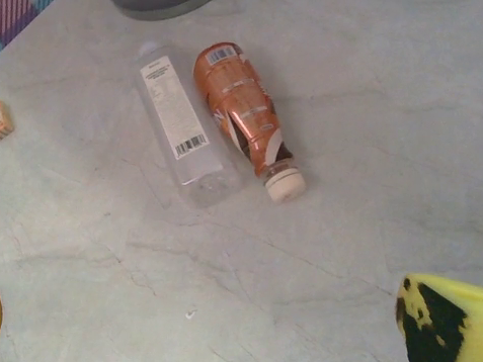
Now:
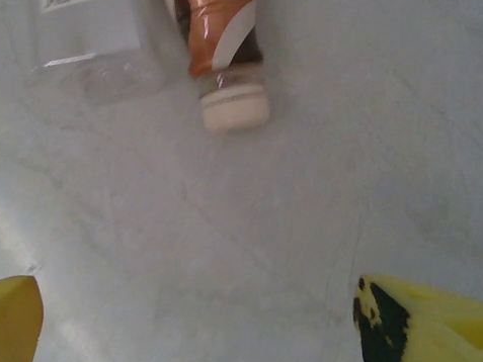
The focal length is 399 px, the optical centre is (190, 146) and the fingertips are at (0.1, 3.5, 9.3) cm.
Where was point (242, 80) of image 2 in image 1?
[284, 168]
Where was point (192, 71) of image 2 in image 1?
[256, 171]
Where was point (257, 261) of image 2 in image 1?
[327, 270]
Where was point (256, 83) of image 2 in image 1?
[293, 168]
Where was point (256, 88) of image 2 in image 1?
[293, 170]
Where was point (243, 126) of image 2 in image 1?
[293, 193]
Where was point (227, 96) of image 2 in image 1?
[278, 178]
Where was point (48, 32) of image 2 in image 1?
[181, 168]
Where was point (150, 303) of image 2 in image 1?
[269, 315]
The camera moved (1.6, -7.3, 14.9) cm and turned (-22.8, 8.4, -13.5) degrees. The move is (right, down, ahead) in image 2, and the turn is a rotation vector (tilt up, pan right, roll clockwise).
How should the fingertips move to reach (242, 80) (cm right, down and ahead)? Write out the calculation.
Match in image 1: (284, 168)
Lens distortion: small
Corrected for the turn = (284, 168) rotated by (22.8, -8.4, 13.5) degrees = (238, 22)
Parallax in y = 22 - 80 = -58 px
Pixels from centre = 22 - 146 = -124 px
Depth = (focal length * move down - pixels from centre * move ahead) / parallax = (399 * (-7.3) - (-124) * 14.9) / (-58) = (-2912.7 - (-1847.6)) / (-58) = -1065.1 / (-58) = 18.4 cm
Right of the camera = (x - centre x) * depth / focal length = (242 - 190) * 18.4 / 399 = 2.4 cm
Down from the camera = (y - centre y) * depth / focal length = (80 - 146) * 18.4 / 399 = -3.0 cm
From the fingertips = (right, down, depth) - fingertips = (2.4, -3.0, 18.4) - (0.1, 3.5, 9.3) = (2.3, -6.5, 9.1) cm
Between the fingers? no
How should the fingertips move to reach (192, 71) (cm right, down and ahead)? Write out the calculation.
Match in image 1: (256, 171)
Lens distortion: small
Corrected for the turn = (256, 171) rotated by (22.8, -8.4, 13.5) degrees = (210, 18)
Parallax in y = 18 - 71 = -53 px
Pixels from centre = 18 - 146 = -128 px
Depth = (focal length * move down - pixels from centre * move ahead) / parallax = (399 * (-7.3) - (-128) * 14.9) / (-53) = (-2912.7 - (-1907.2)) / (-53) = -1005.5 / (-53) = 19.0 cm
Right of the camera = (x - centre x) * depth / focal length = (192 - 190) * 19.0 / 399 = 0.1 cm
Down from the camera = (y - centre y) * depth / focal length = (71 - 146) * 19.0 / 399 = -3.6 cm
From the fingertips = (right, down, depth) - fingertips = (0.1, -3.6, 19.0) - (0.1, 3.5, 9.3) = (0.0, -7.1, 9.7) cm
Between the fingers? no
